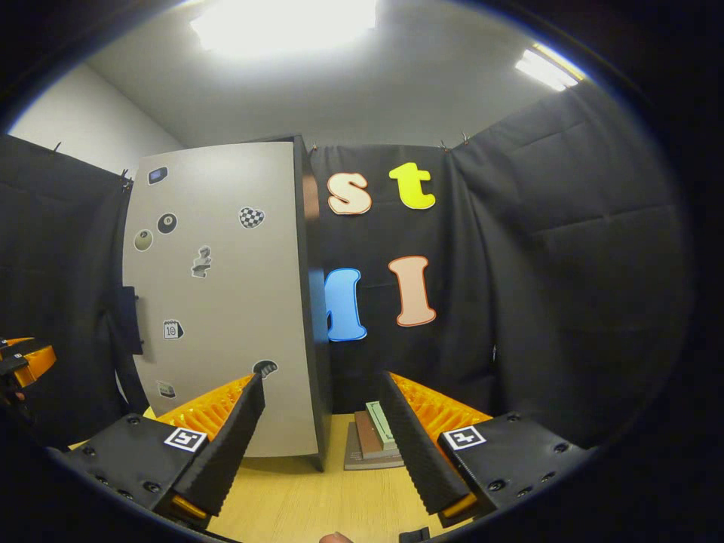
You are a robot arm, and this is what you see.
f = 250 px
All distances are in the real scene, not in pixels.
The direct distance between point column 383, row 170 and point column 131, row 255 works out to 99 cm.
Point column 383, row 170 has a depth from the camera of 99 cm.
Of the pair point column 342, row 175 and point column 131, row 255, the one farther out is point column 342, row 175.
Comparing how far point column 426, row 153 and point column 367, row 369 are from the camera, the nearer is point column 367, row 369.
